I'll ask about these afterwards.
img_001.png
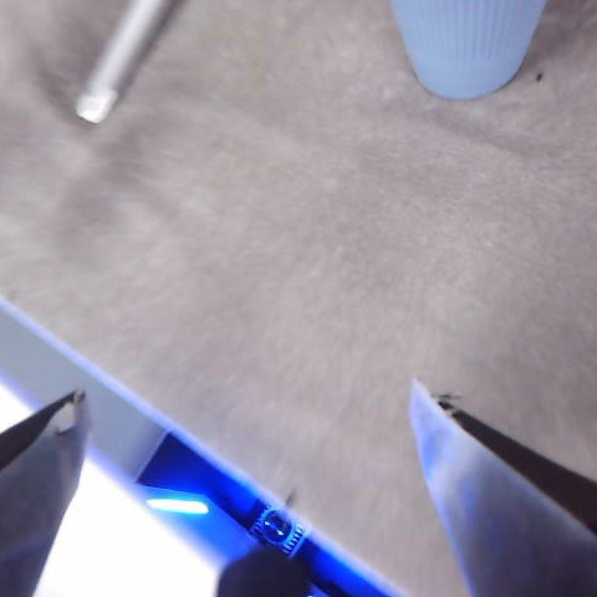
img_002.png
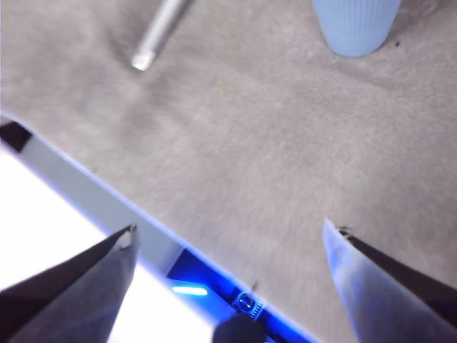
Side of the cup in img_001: right.
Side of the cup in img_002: right.
